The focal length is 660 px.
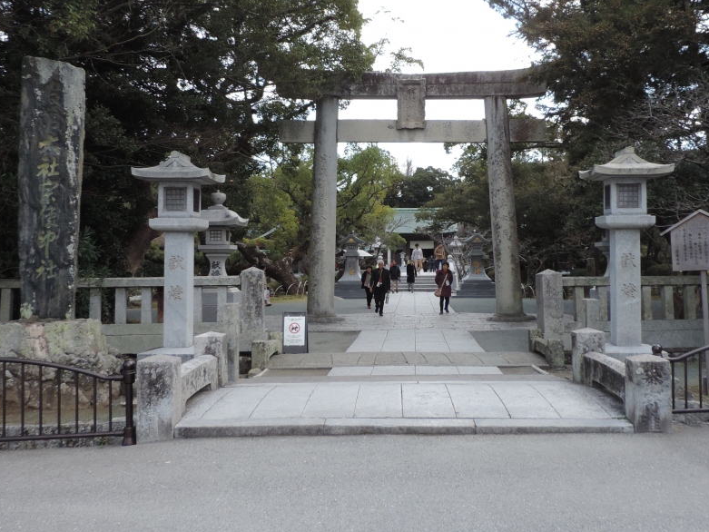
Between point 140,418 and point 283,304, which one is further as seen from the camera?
point 283,304

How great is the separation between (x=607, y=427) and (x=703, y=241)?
3200 mm

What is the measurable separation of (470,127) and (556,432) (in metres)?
12.4

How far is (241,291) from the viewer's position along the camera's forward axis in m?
10.6

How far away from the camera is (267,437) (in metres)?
6.31

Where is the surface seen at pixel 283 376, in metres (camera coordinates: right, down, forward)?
(-0.99, 1.54, 9.40)

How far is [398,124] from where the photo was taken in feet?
56.2

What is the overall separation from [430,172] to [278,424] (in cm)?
4998

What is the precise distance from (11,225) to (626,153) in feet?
33.1

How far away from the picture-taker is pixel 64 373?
26.9 ft

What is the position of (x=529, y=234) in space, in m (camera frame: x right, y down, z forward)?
(5.96, -1.08, 22.02)

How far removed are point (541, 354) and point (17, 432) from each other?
7.50m

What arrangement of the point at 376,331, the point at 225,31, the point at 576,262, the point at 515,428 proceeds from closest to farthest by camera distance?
the point at 515,428
the point at 225,31
the point at 376,331
the point at 576,262

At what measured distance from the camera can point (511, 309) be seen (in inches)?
645

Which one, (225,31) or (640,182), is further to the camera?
(225,31)

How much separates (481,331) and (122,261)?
7.56 m

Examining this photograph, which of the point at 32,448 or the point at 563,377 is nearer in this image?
the point at 32,448

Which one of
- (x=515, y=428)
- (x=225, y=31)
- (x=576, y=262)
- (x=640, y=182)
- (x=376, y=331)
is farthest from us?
(x=576, y=262)

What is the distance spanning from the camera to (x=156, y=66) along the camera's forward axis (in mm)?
12239

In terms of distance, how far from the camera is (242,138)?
14.1 meters

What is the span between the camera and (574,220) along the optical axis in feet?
57.8

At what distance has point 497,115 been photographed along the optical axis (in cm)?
1680

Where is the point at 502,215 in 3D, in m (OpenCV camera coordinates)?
(3.81, -1.31, 16.68)
